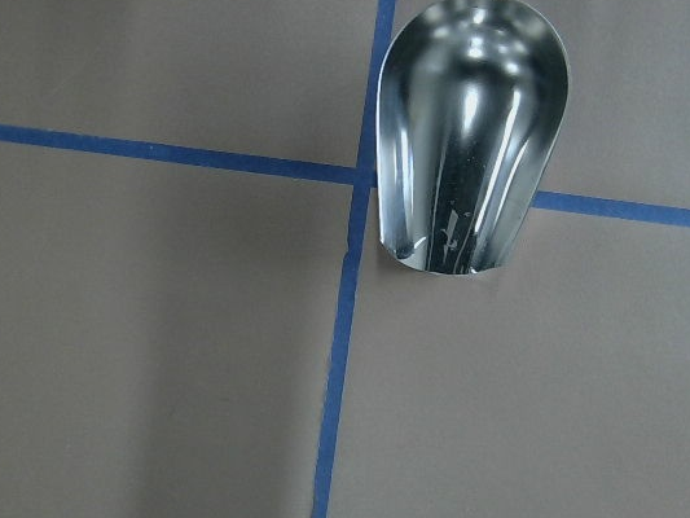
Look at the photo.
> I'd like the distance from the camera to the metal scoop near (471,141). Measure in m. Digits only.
0.32
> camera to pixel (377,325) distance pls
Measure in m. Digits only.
0.35
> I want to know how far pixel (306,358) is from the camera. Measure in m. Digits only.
0.36
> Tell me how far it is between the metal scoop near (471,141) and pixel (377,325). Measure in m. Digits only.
0.12
